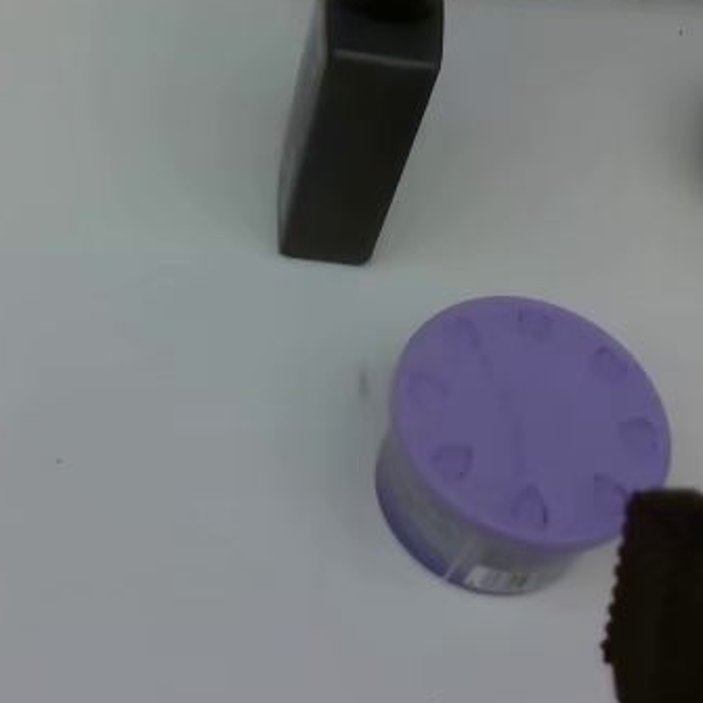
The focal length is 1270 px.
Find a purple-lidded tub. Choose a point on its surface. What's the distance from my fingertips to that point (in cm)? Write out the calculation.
Where the fingertips would meet: pixel (220, 536), depth ≈ 12.4 cm
Purple-lidded tub: pixel (525, 418), depth ≈ 35.0 cm
Ahead = object depth - fingertip depth = 35.0 - 12.4 = 22.6 cm
Right of the fingertips ≈ 9.0 cm
Down from the fingertips ≈ 2.2 cm
Straight-line distance = sqrt(ahead^2 + right^2 + down^2) = sqrt(22.6^2 + 9.0^2 + 2.2^2) = 24.4 cm
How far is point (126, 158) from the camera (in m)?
0.464
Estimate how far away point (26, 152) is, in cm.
46.2
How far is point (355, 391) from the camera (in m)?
0.413
